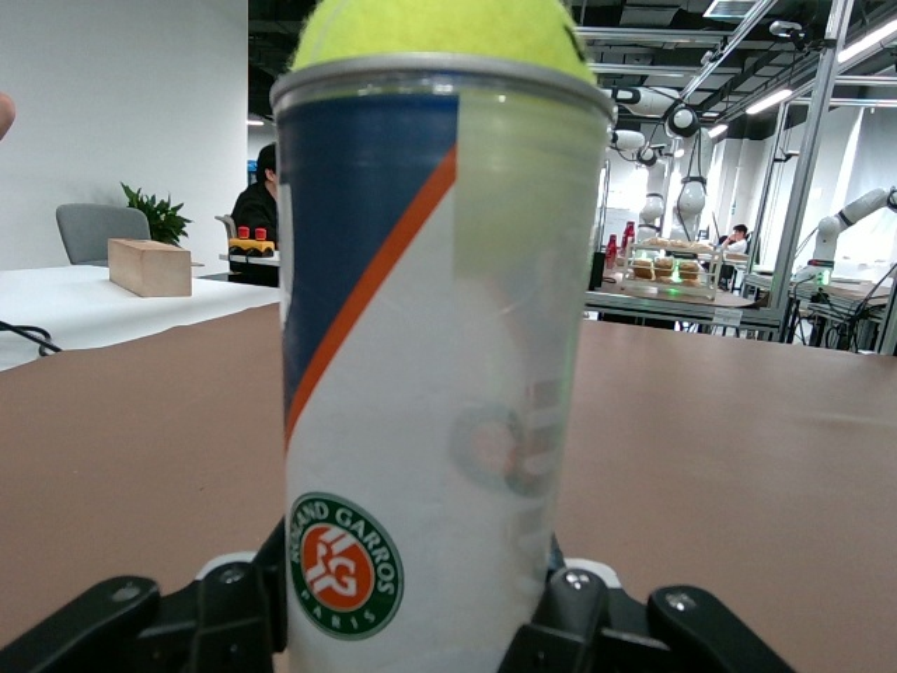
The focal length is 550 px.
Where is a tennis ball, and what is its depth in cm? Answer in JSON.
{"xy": [527, 31], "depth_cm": 8.3}
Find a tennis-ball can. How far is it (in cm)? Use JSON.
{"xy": [437, 174], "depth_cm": 8.3}
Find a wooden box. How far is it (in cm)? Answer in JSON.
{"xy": [147, 267], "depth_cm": 105.5}
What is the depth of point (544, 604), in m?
0.106
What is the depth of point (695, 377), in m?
0.758
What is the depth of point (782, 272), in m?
1.684
